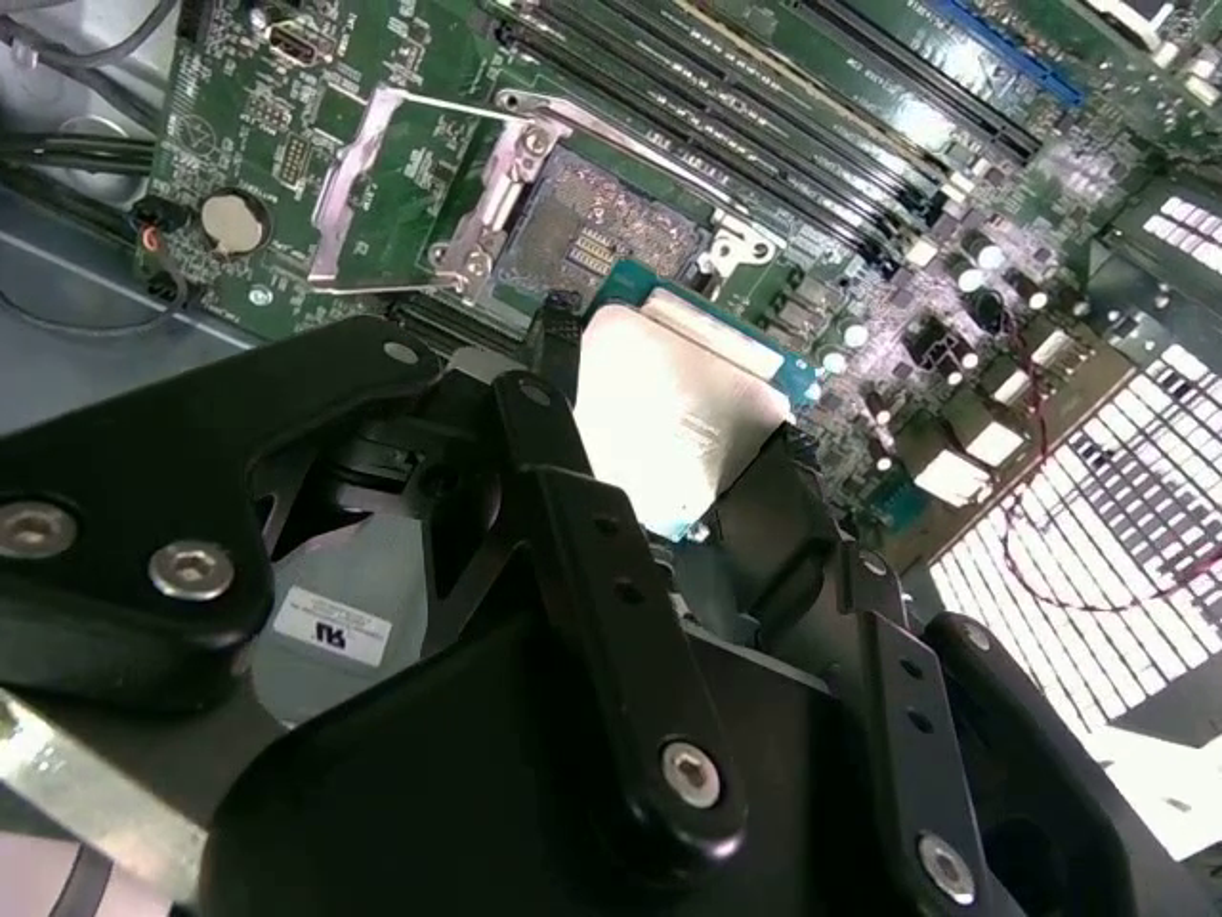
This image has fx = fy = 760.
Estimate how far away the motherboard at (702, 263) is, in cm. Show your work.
Actual size ≈ 31.5 cm
Edge pixels: (182, 263), (1089, 263)
Apparent size = 1089 - 182 = 907 px
Distance from the camera = focal length · actual size / apparent size = 760 · 31.5 / 907 = 26.4 cm
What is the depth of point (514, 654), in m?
0.074
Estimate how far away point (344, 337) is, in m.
0.100
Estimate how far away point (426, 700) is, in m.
0.065
